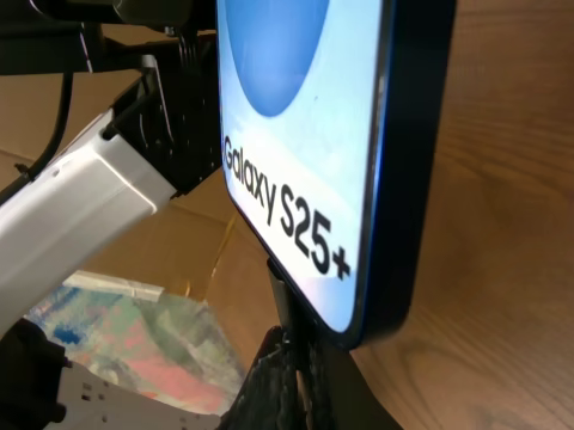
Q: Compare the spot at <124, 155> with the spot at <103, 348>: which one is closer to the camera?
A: The spot at <124, 155>.
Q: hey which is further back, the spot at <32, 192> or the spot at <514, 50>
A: The spot at <514, 50>.
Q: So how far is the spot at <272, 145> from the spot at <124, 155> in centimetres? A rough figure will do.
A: 17 centimetres.
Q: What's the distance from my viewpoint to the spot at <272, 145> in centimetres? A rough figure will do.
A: 7 centimetres.
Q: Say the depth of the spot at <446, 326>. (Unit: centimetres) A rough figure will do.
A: 41 centimetres.
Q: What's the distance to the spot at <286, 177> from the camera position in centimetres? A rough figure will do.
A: 7 centimetres.
